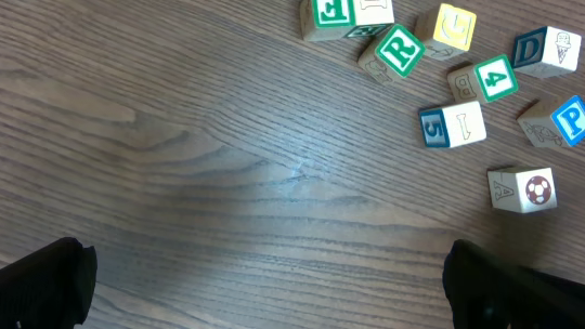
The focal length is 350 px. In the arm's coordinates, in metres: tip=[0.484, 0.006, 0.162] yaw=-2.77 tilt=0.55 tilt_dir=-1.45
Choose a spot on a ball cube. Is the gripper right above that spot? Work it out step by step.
Ball cube: at (521, 184)
Spot straight below the gripper: (221, 196)
Gap right in the picture ≈ 0.219 m
Gap up in the picture ≈ 0.011 m
Picture right, in the arm's axes = (cos(yaw), sin(yaw)) = (cos(-2.77), sin(-2.77)) = (-0.932, -0.363)
Picture up, in the arm's axes = (-sin(yaw), cos(yaw)) = (0.363, -0.932)
Move = gap right * picture right + gap up * picture up = 0.219 * (-0.932, -0.363) + 0.011 * (0.363, -0.932) = (-0.200, -0.090) m
Target = tip + move = (0.484, 0.006) + (-0.200, -0.090) = (0.284, -0.084) m
Distance to move = sqrt((-0.200)^2 + (-0.090)^2) = 0.219 m
Lined up (within 0.02 m)? 0.219 >= 0.02, so no
